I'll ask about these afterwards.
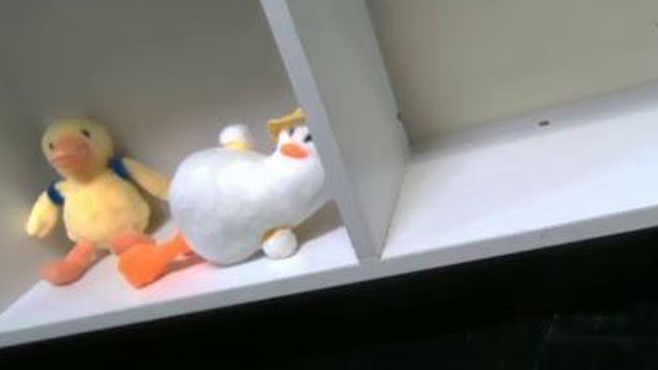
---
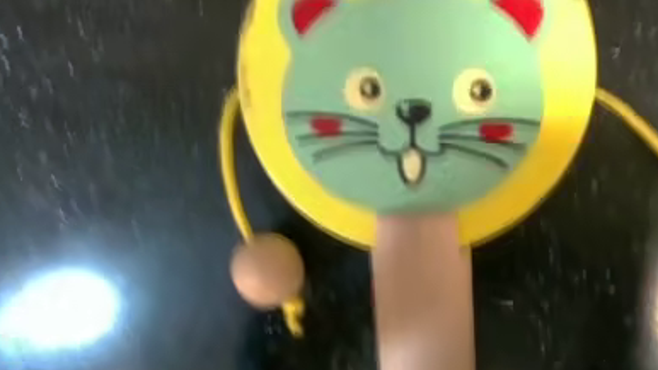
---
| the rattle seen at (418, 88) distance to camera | 72 mm. |
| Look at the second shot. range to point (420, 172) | 73 mm. |
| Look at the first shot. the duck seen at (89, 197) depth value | 473 mm. |
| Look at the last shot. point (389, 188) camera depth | 75 mm. |
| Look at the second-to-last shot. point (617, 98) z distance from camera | 427 mm. |
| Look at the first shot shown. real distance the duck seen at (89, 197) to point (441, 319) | 295 mm. |
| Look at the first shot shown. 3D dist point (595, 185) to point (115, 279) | 339 mm. |
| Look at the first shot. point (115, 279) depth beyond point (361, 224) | 108 mm. |
